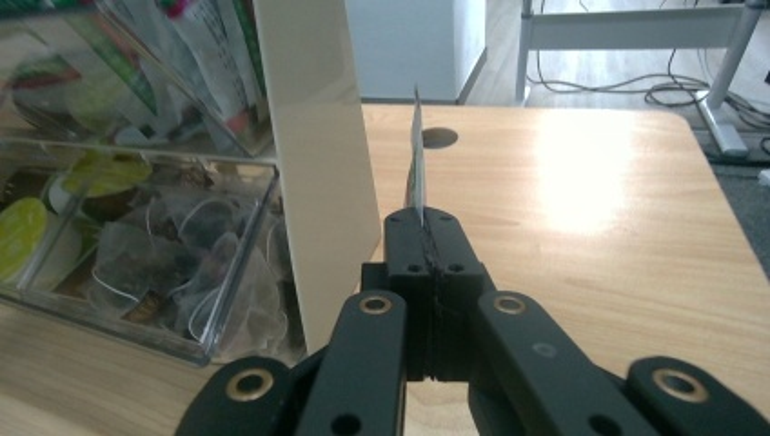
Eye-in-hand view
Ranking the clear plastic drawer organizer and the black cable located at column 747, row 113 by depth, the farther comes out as the black cable.
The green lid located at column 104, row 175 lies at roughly 25.9 cm from the camera.
